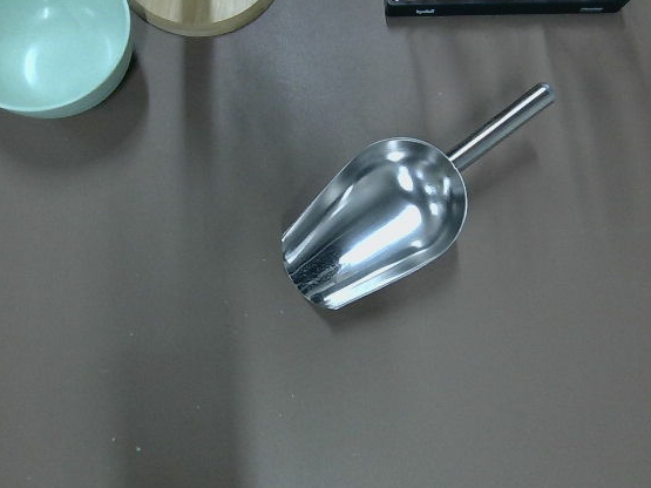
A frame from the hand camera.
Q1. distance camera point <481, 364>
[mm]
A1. ~420mm

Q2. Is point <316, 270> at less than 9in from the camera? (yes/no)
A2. no

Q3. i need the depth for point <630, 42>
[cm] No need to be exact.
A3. ~48cm

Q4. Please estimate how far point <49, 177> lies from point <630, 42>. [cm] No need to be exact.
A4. ~51cm

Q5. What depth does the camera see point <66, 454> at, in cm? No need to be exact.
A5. ~40cm

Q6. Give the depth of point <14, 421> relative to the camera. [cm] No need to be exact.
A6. ~40cm

